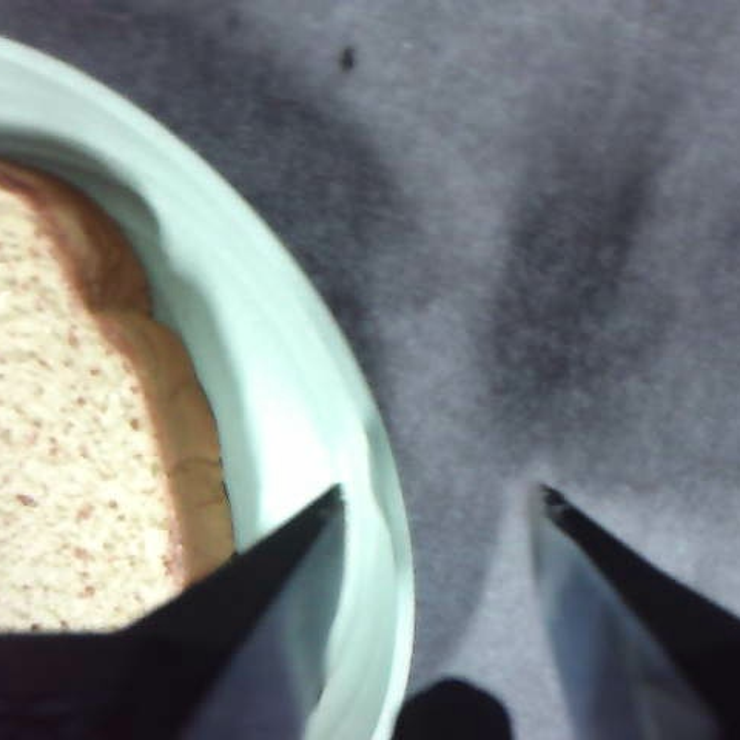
Input: Reading the camera's view from left to right, is the gripper reached after the bread located at (80,512)?
Output: yes
Input: On which side of the bread located at (80,512), right or left as the camera sees it, should a brace go so it doesn't tip when the gripper pushes it sideways?
Output: left
